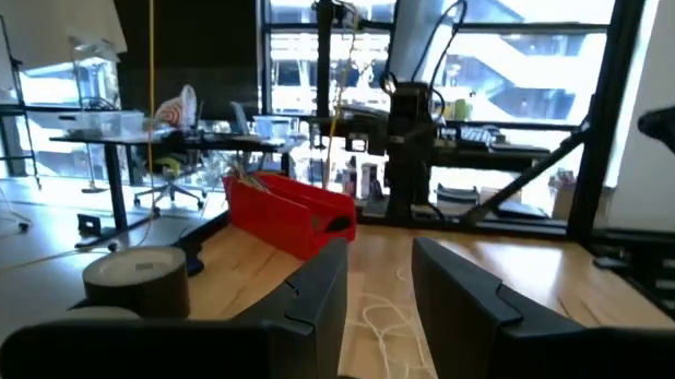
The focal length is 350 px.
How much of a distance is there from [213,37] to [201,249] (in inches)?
120.17

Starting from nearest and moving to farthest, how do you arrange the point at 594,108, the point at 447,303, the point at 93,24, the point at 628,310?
the point at 447,303, the point at 628,310, the point at 594,108, the point at 93,24

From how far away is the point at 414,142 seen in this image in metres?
0.551

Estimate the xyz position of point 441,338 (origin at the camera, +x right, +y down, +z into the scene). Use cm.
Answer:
(2.4, 3.4, 7.9)

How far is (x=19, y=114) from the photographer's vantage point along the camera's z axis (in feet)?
11.067

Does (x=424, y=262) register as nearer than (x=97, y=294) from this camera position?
Yes

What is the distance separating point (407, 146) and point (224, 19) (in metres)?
3.151

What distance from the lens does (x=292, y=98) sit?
3189 millimetres

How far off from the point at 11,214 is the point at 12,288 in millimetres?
1597

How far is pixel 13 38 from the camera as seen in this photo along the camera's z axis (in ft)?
10.644

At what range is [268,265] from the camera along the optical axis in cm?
57.2

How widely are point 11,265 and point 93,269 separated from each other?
2472mm

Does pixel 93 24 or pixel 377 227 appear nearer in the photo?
pixel 377 227

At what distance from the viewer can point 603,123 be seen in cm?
72.2

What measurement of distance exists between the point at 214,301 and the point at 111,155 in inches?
111.78

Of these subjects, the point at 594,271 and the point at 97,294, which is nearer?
the point at 97,294

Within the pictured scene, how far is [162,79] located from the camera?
3.227 metres

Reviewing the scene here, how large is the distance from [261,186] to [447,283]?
0.641 meters

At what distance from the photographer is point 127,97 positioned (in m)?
3.226

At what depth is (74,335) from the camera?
0.036m

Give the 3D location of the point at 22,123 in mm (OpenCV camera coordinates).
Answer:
(-3045, -633, 3403)

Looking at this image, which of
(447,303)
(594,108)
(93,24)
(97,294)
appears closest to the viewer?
(447,303)

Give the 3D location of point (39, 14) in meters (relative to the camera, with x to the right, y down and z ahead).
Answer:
(-2.694, -1.582, 3.200)
